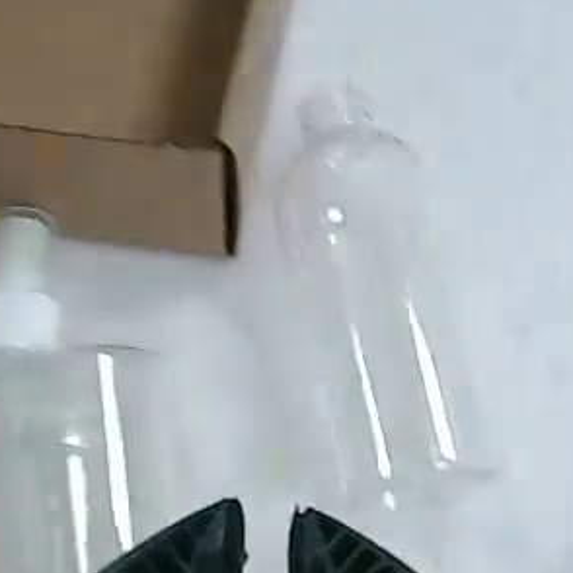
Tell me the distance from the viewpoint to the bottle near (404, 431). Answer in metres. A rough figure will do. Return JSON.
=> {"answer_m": 0.23}
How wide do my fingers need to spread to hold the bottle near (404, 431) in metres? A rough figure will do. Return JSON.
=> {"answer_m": 0.04}
